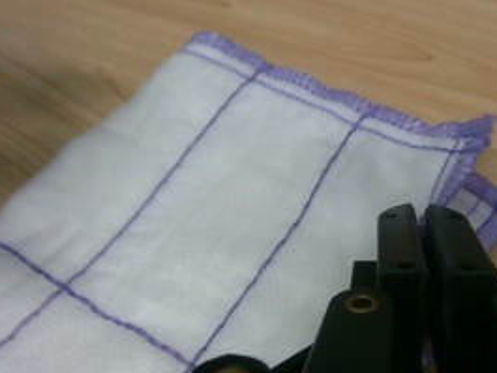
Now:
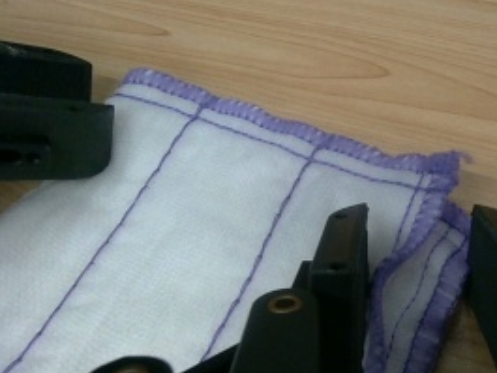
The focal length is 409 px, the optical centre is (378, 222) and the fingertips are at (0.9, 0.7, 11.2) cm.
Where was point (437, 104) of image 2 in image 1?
[475, 88]
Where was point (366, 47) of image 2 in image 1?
[412, 33]
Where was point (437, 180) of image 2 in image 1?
[471, 142]
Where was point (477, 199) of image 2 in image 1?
out of view
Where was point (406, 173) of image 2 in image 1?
[443, 139]
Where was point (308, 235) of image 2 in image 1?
[352, 187]
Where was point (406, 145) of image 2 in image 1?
[445, 117]
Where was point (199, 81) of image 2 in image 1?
[258, 48]
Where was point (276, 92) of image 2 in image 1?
[327, 65]
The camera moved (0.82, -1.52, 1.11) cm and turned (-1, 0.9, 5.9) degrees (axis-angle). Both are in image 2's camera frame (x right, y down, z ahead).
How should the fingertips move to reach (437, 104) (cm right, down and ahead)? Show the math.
In image 1: (475, 88)
Lens distortion: small
Corrected for the turn = (475, 88) rotated by (1, -0.9, -5.9) degrees = (454, 72)
Shift in y = 72 - 104 = -32 px
Pixels from centre = 72 - 222 = -150 px
Depth = (focal length * move down - pixels from centre * move ahead) / shift = (409 * (-1.52) - (-150) * 1.11) / (-32) = (-621.68 - (-166.5)) / (-32) = -455.18 / (-32) = 14.2 cm
Right of the camera = (x - centre x) * depth / focal length = (437 - 378) * 14.2 / 409 = 2.0 cm
Down from the camera = (y - centre y) * depth / focal length = (104 - 222) * 14.2 / 409 = -4.1 cm
From the fingertips = (right, down, depth) - fingertips = (2.0, -4.1, 14.2) - (0.9, 0.7, 11.2) = (1.1, -4.8, 3.0) cm
Would closing now pinch that exact spot? no
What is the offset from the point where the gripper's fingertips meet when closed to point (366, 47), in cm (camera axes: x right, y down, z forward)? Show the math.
In image 1: (412, 33)
Lens distortion: small
Corrected for the turn = (412, 33) rotated by (1, -0.9, -5.9) degrees = (386, 22)
Shift in y = 22 - 47 = -25 px
Pixels from centre = 22 - 222 = -200 px
Depth = (focal length * move down - pixels from centre * move ahead) / shift = (409 * (-1.52) - (-200) * 1.11) / (-25) = (-621.68 - (-222)) / (-25) = -399.68 / (-25) = 16.0 cm
Right of the camera = (x - centre x) * depth / focal length = (366 - 378) * 16.0 / 409 = -0.5 cm
Down from the camera = (y - centre y) * depth / focal length = (47 - 222) * 16.0 / 409 = -6.8 cm
From the fingertips = (right, down, depth) - fingertips = (-0.5, -6.8, 16.0) - (0.9, 0.7, 11.2) = (-1.4, -7.5, 4.8) cm
Would closing now pinch that exact spot? no
